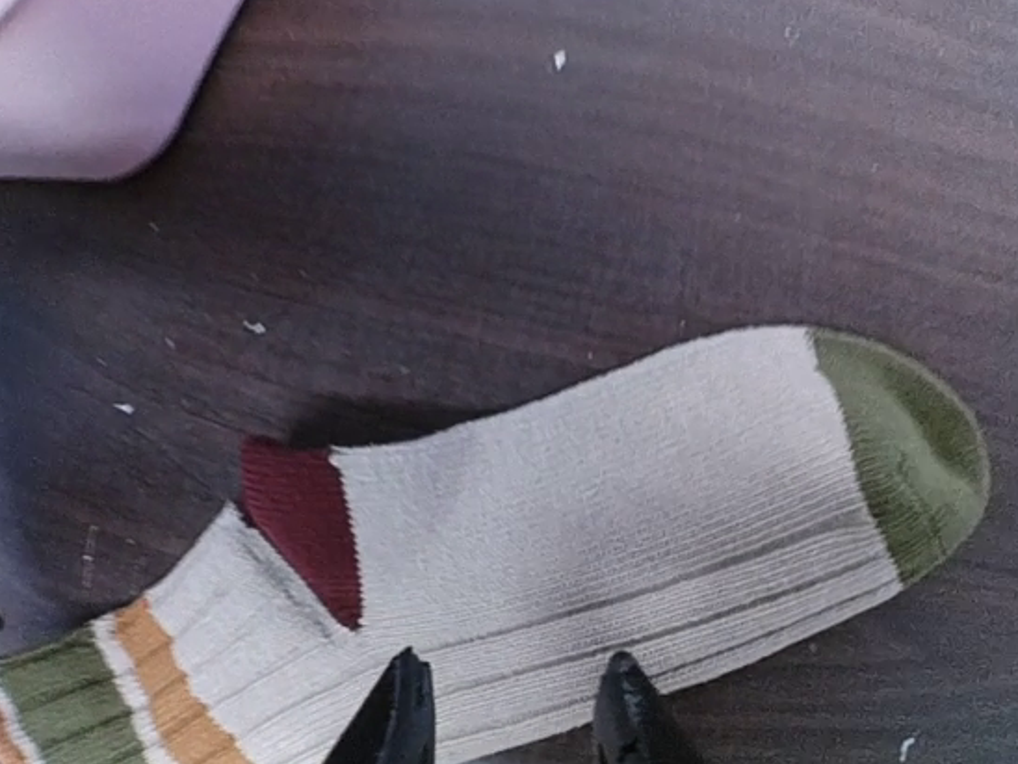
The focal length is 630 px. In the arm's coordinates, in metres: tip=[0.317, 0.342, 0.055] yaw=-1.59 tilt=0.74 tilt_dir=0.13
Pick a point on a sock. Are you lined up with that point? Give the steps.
Sock: at (714, 500)
Spot straight below the gripper: (536, 646)
Gap right in the image ≈ 0.040 m
Gap up in the image ≈ 0.030 m
Image right, in the arm's axes = (cos(yaw), sin(yaw)) = (cos(-1.59), sin(-1.59)) = (-0.019, -1.000)
Image up, in the arm's axes = (-sin(yaw), cos(yaw)) = (1.000, -0.019)
Move = gap right × image right + gap up × image up = 0.040 × (-0.019, -1.000) + 0.030 × (1.000, -0.019) = (0.029, -0.041) m
New position = tip + move = (0.317, 0.342) + (0.029, -0.041) = (0.346, 0.301) m
Distance to move = √(0.029² + (-0.041)²) = 0.050 m
Lined up (within 0.02 m)? 0.050 ≥ 0.02, so no
